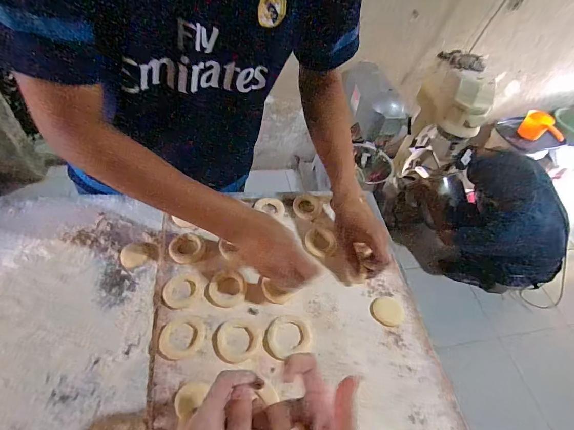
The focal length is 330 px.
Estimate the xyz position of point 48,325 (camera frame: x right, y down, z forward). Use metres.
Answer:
(-0.367, 0.171, 0.511)

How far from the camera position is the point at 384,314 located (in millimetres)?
563

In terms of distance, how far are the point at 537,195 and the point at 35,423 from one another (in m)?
1.85

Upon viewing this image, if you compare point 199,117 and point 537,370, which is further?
point 537,370

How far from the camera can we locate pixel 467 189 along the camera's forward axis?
170.6 cm

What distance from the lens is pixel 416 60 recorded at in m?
1.69

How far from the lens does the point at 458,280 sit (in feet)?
5.88

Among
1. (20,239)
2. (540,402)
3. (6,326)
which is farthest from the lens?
(540,402)

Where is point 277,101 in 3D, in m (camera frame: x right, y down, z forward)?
(-0.052, -0.626, 1.834)

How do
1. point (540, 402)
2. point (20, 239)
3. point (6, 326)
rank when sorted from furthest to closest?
point (540, 402) > point (20, 239) > point (6, 326)

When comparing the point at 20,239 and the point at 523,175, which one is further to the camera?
the point at 523,175

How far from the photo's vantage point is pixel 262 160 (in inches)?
82.59

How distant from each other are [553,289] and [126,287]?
5.823 feet

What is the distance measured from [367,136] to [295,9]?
100.8cm

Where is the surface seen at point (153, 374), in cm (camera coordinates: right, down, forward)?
(-19.0, 22.8, 47.3)

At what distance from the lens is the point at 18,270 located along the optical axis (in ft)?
1.82

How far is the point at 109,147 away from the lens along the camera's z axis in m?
0.53

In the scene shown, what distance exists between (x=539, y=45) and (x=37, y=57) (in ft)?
7.09

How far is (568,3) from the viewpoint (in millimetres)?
1563

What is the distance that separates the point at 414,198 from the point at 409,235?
21.7 centimetres

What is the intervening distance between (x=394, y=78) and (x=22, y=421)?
1.88 m

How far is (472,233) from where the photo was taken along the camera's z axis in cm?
170.9

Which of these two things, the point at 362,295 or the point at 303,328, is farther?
the point at 362,295
